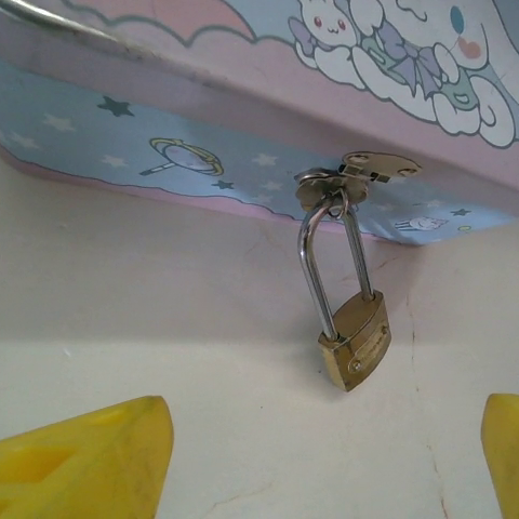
Figure out the distance from the fingertips to the silver shackle at x=336, y=199. Answer in cm.
About 5.8 centimeters.
Figure out the distance from the fingertips to the padlock at x=356, y=335. Answer in cm.
About 5.4 centimeters.
